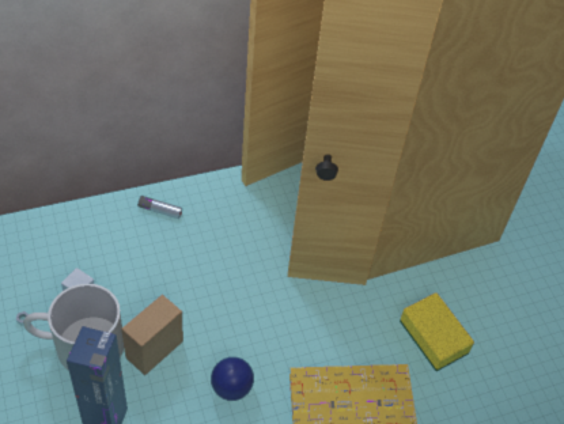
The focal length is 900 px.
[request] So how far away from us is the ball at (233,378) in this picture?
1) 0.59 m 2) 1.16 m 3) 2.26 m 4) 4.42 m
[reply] 2
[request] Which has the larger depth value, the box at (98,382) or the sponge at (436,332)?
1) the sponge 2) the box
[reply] 1
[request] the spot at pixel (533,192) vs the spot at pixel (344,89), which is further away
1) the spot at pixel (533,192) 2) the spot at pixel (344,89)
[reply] 1
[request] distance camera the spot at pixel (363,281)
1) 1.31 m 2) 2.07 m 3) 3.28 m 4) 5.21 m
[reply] 1
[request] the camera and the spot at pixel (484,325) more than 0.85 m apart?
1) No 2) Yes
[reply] 2
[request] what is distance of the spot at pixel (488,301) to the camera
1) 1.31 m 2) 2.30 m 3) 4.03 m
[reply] 1
